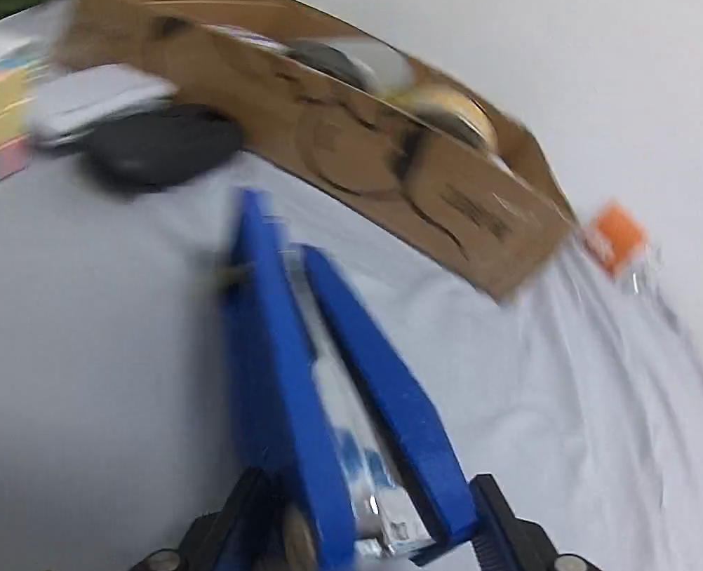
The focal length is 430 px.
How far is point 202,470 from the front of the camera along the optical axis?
110 millimetres

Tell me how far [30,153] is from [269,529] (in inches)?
8.54

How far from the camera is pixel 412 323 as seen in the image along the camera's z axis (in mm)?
202

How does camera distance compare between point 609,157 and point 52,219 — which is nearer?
point 52,219

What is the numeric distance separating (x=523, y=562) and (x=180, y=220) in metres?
0.18

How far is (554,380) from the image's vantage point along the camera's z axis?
223 mm

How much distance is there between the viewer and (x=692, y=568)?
0.523 feet

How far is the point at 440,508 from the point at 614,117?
2.502 ft

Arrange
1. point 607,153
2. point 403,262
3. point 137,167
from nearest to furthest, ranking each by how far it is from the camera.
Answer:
point 137,167
point 403,262
point 607,153

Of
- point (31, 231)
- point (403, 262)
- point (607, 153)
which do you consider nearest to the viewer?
point (31, 231)

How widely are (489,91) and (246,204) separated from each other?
2.018ft

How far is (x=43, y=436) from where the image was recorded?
0.10 metres

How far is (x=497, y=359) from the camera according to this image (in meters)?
0.21

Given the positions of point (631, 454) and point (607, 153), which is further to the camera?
point (607, 153)

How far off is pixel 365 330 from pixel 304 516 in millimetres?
60

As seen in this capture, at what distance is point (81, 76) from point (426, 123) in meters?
0.22

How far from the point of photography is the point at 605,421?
0.22 meters

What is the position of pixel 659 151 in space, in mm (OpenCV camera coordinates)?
(542, -269, 612)

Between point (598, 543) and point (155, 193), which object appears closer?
point (598, 543)

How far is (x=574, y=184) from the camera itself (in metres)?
0.69

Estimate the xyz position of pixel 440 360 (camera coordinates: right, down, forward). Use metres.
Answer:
(0.040, 0.033, 0.192)

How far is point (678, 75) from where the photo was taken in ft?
1.73

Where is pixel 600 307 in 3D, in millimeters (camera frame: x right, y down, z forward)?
(220, 12, 340)
